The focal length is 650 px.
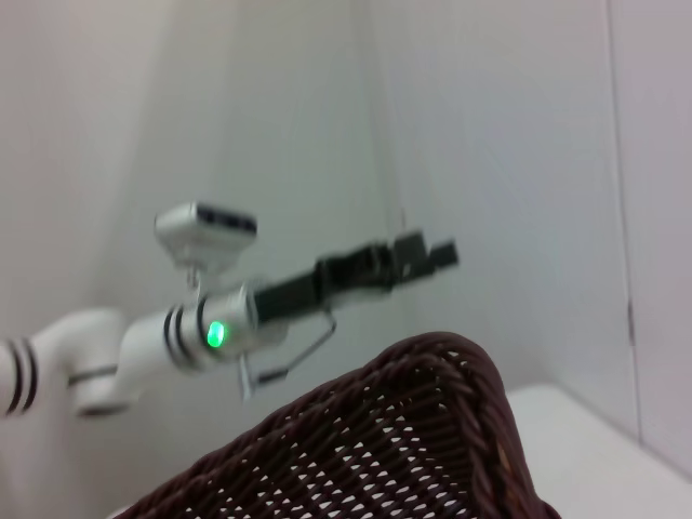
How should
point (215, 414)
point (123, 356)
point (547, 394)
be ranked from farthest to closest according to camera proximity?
point (215, 414), point (547, 394), point (123, 356)

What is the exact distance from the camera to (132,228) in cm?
108.9

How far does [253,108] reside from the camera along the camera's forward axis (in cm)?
109.9

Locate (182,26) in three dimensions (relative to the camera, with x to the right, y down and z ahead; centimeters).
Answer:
(-27.1, -37.2, 104.6)

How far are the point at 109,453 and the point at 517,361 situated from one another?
2.388 ft

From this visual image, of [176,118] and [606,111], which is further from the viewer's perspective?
[176,118]

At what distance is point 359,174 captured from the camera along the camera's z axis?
3.872 ft

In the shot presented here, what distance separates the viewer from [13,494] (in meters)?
1.13

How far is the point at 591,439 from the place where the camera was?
756mm

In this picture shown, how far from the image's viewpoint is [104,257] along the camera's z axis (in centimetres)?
108.6

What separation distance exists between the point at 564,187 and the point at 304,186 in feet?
1.80

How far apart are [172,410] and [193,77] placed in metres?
0.58

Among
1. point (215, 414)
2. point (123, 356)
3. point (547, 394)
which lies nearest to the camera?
point (123, 356)

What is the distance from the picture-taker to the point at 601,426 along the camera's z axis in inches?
30.57

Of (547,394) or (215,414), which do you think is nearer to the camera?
(547,394)

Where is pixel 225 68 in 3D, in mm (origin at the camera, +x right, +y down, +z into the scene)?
(-209, -314, 1073)

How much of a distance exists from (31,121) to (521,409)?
0.83m

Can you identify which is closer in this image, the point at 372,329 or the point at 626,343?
the point at 626,343

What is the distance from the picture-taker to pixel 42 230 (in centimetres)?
105.3

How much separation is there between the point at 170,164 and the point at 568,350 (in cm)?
68.4

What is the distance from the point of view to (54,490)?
1150 millimetres

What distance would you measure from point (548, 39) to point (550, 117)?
79mm

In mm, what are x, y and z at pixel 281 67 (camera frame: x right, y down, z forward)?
(-120, -323, 1097)
